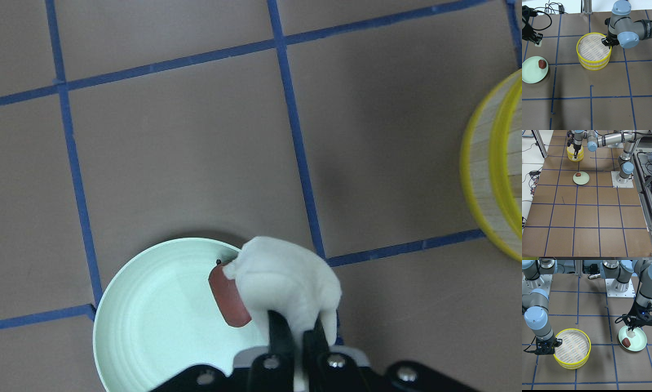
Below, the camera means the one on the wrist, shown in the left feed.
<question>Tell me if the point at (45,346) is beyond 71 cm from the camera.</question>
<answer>Nope</answer>
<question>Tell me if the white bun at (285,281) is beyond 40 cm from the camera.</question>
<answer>Nope</answer>
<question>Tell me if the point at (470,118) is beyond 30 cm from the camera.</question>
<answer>Yep</answer>
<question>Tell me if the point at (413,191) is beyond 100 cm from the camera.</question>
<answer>Nope</answer>
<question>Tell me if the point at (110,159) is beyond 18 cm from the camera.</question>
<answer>Yep</answer>
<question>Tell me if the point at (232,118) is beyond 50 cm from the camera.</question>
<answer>Nope</answer>
